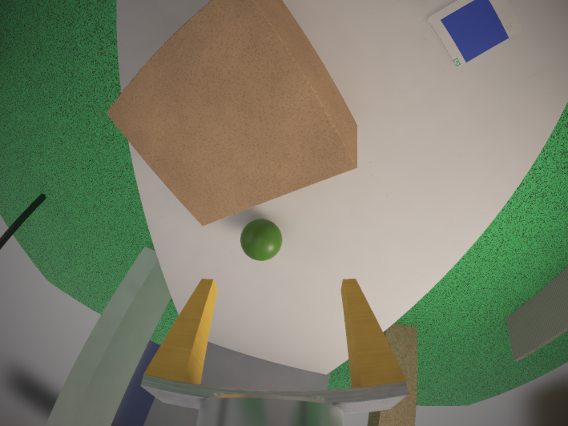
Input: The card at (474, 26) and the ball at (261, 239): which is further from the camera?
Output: the ball
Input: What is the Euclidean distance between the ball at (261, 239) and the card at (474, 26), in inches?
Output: about 13.0 inches
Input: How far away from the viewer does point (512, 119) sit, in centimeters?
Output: about 19.9 centimeters
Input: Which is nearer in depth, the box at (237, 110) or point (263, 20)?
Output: point (263, 20)
